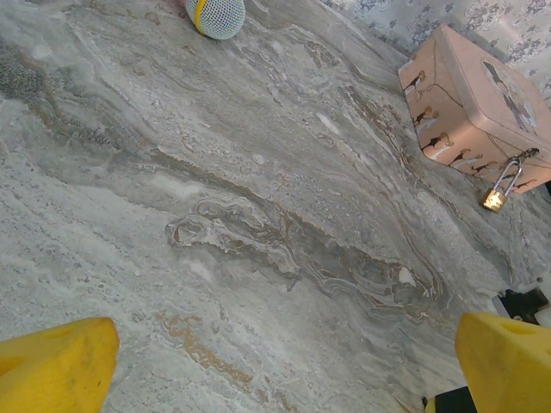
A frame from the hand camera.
Operator: What's the z-distance of the surface at (x=244, y=202) from the camera? (Unit: inches)
Robot: 10.3 inches.
Operator: What's the distance from my viewpoint to the surface at (x=429, y=307)? (Unit: inches)
Robot: 12.5 inches.
Operator: Estimate depth: the surface at (x=303, y=241). (Unit: inches)
Robot: 10.8 inches.
